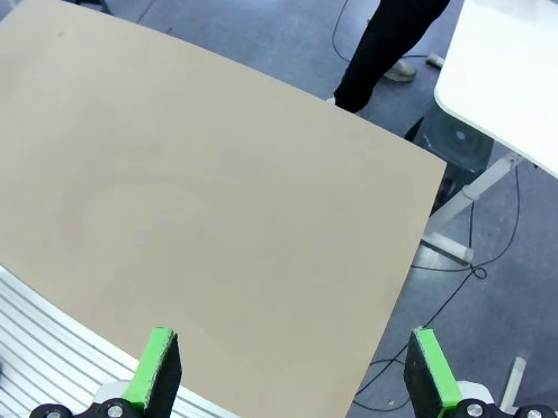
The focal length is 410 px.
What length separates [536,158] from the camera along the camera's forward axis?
2.671 ft

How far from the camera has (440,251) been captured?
5.402ft

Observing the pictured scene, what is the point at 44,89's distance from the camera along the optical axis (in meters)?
0.78

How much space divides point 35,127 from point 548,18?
1.48 metres

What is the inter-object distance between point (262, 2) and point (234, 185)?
69.18 inches

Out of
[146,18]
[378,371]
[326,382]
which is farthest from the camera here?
[146,18]

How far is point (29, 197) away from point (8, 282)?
0.757 feet

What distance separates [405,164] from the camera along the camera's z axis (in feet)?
2.52

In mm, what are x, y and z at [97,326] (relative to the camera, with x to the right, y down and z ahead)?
(-308, 195, 621)

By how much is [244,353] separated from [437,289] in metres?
1.20

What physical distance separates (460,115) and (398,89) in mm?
1166

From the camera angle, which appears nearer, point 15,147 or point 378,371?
point 15,147

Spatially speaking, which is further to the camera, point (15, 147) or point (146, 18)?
point (146, 18)

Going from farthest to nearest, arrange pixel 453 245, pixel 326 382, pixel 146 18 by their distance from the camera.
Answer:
pixel 146 18
pixel 453 245
pixel 326 382

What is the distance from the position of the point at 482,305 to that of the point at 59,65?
1.75 metres

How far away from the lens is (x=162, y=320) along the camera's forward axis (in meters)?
0.64

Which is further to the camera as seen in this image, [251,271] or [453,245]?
[453,245]

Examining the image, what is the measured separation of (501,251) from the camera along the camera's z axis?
65.29 inches

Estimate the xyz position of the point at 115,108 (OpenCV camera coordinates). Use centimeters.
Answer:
(-33.4, -20.6, 77.0)

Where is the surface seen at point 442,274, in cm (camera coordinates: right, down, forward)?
(69.0, 27.6, 160.9)

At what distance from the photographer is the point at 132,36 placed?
0.84 meters

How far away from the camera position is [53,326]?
739mm

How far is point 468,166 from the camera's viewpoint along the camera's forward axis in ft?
4.26
